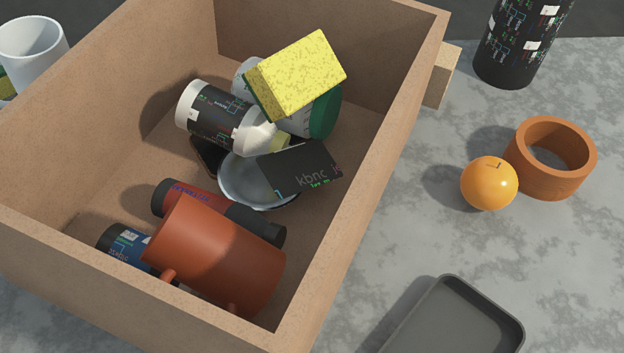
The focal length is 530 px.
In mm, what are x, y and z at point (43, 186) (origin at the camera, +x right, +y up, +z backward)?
(-255, -9, -504)

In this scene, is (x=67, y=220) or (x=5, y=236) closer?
(x=5, y=236)

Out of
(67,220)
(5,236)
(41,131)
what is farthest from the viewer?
(67,220)

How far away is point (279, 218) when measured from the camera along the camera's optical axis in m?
0.588

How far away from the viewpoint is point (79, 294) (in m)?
0.439

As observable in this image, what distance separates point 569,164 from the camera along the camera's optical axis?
66.0 cm

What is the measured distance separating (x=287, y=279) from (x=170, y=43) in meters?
0.304

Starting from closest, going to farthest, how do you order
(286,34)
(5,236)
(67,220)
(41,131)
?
(5,236), (41,131), (67,220), (286,34)

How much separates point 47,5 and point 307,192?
68.81 inches

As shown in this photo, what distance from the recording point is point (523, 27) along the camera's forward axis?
2.161 ft

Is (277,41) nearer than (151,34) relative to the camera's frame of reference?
No

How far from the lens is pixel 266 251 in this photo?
0.470 m

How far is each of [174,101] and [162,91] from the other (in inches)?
1.43

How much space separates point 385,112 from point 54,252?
0.439 m

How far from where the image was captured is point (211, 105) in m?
0.565

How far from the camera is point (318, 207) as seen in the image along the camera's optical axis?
23.60 inches

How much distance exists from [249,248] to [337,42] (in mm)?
296

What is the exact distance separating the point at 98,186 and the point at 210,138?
138 mm

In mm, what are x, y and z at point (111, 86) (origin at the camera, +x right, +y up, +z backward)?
(-206, 92, -543)

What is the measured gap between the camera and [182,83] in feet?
2.225

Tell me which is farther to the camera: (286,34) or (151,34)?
(286,34)

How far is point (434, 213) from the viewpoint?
609mm

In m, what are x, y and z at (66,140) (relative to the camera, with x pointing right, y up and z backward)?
(-0.236, 0.035, -0.509)
